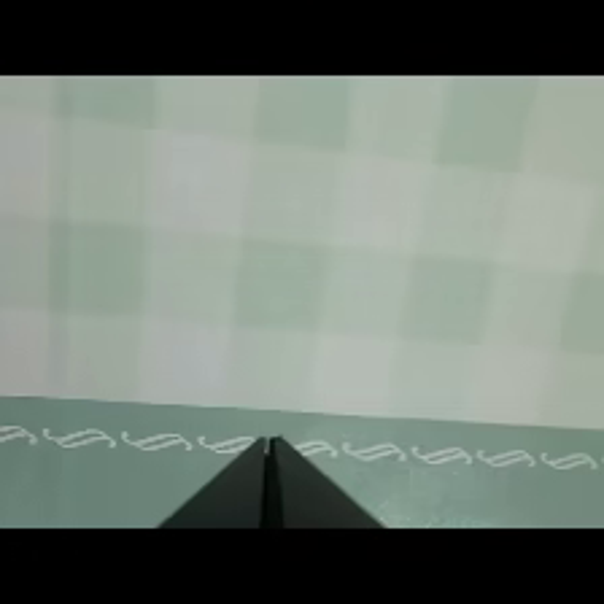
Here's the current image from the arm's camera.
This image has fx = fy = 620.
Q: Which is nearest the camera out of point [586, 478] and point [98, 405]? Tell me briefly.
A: point [98, 405]
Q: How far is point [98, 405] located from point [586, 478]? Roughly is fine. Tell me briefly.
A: Around 270 millimetres, point to point.
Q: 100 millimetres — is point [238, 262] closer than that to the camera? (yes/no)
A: No
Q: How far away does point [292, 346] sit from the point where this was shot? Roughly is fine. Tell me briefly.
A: Around 300 millimetres.
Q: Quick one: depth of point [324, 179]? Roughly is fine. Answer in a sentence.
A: I'd estimate 278 millimetres.
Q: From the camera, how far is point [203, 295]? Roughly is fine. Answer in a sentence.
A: It's about 285 millimetres away.
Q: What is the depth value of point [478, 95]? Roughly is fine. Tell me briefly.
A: Roughly 278 millimetres from the viewpoint.
